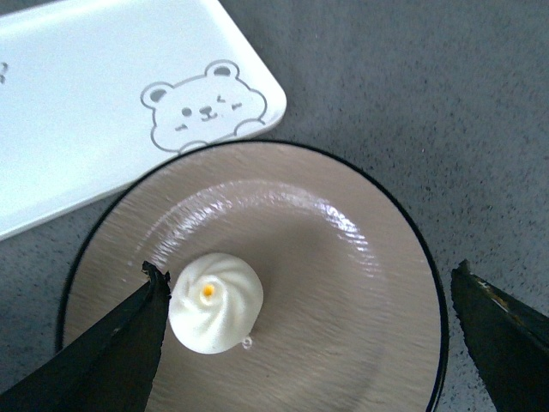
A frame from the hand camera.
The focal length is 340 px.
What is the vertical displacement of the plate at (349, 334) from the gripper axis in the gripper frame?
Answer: Down by 9.3 centimetres
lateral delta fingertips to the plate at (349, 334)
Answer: Right by 3.6 centimetres
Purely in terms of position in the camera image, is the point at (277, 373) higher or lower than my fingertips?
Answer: Lower
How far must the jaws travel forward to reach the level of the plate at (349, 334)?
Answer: 6.0 centimetres
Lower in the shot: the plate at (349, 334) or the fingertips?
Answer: The plate at (349, 334)
